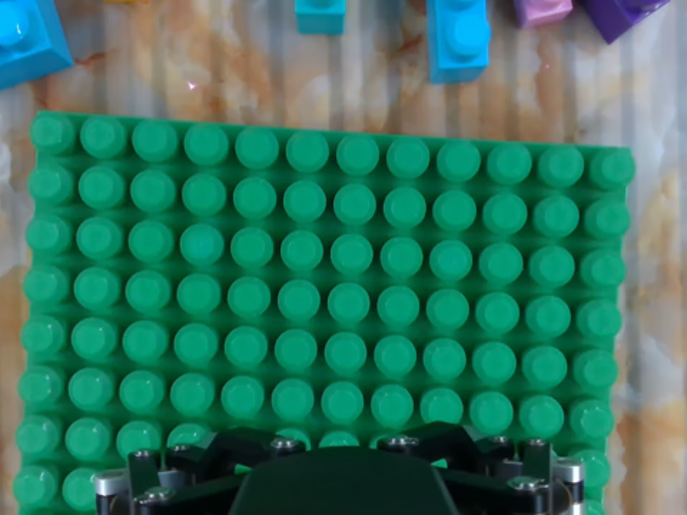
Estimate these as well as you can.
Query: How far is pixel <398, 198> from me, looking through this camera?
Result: Close to 409 millimetres.
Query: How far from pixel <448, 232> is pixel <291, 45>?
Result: 168 millimetres or so.
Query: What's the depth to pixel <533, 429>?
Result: About 412 millimetres from the camera.
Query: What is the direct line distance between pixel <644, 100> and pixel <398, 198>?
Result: Roughly 191 millimetres in a straight line.
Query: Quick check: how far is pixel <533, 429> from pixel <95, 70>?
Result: Around 376 millimetres, point to point.
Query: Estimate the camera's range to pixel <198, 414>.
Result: I'd estimate 410 millimetres.
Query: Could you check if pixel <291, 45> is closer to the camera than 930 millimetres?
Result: yes
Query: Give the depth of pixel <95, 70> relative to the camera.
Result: 444 millimetres or so.
